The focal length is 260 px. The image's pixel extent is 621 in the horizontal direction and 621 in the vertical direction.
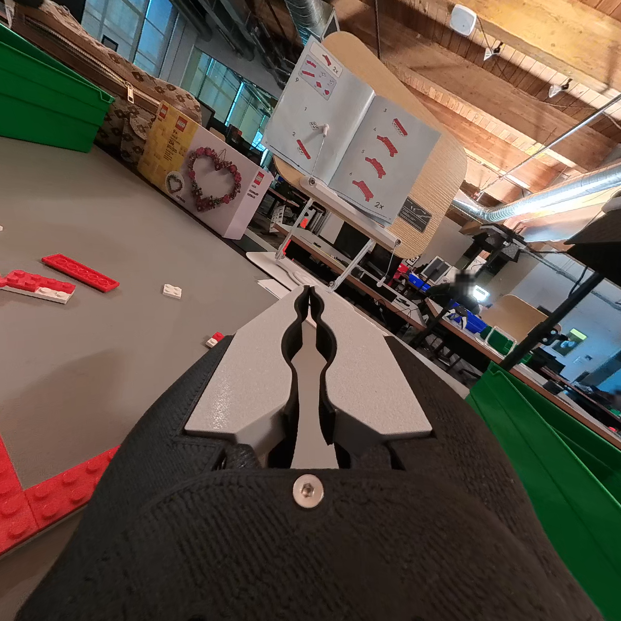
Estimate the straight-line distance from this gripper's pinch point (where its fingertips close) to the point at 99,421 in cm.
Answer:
13.2

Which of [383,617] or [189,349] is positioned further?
[189,349]

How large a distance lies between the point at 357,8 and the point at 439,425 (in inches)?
217.04

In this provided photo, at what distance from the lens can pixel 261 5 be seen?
4.647 m

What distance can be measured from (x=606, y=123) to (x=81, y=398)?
204.01 inches

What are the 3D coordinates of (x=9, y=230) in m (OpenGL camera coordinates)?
(-0.241, 0.064, -0.208)

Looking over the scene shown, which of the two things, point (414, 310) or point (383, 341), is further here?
point (414, 310)

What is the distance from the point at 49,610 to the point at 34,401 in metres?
0.129

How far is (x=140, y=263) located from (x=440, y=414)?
0.304 meters

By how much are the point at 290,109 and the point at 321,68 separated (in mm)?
77

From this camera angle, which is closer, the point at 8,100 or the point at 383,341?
the point at 383,341

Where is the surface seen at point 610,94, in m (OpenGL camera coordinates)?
(2.726, 1.965, -2.368)

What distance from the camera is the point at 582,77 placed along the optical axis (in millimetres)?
2370

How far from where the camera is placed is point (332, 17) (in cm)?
327.0

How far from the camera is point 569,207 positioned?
375.2 centimetres

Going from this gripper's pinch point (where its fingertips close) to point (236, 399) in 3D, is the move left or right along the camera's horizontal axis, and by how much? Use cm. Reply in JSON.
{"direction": "left", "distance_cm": 2.0}

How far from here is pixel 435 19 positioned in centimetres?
321.2

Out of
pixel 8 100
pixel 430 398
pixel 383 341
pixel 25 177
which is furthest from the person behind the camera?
pixel 8 100

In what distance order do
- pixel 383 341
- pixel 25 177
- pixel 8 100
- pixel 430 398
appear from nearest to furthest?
pixel 430 398
pixel 383 341
pixel 25 177
pixel 8 100

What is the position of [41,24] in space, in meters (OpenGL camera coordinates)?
(-0.431, 0.459, -0.418)

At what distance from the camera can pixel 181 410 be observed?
70 millimetres

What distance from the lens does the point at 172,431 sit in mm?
65

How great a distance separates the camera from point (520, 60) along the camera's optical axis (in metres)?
3.010

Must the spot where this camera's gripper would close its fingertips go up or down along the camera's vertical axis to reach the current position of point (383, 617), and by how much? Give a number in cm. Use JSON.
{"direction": "down", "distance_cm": 5.7}

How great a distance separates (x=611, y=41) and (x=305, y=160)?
12.320 ft

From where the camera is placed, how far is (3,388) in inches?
4.91

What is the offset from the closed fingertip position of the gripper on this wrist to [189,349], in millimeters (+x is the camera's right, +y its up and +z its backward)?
(-98, -45, -59)
